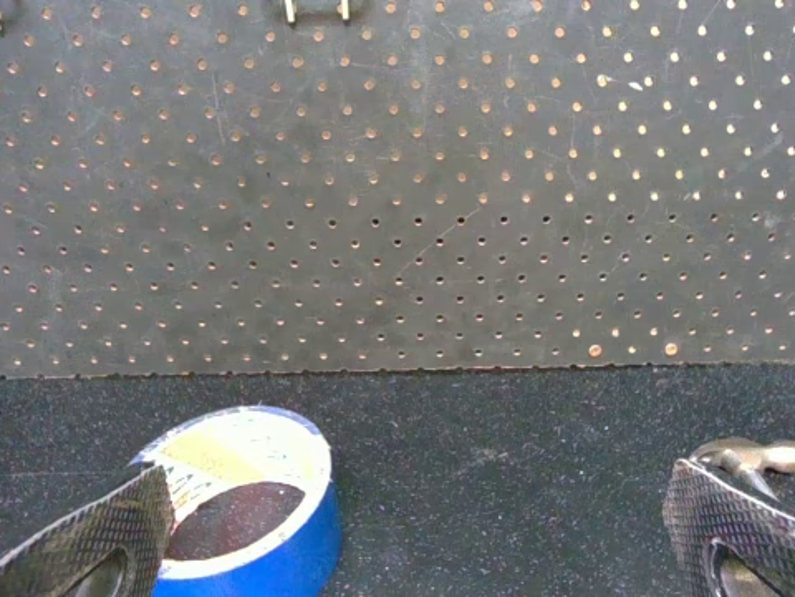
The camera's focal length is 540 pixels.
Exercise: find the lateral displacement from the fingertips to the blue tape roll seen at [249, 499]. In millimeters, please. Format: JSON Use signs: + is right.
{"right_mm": -89}
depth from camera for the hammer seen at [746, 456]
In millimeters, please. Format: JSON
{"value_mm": 274}
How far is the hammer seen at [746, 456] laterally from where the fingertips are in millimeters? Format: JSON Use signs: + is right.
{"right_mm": 164}
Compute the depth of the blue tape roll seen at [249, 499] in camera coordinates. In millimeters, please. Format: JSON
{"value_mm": 277}
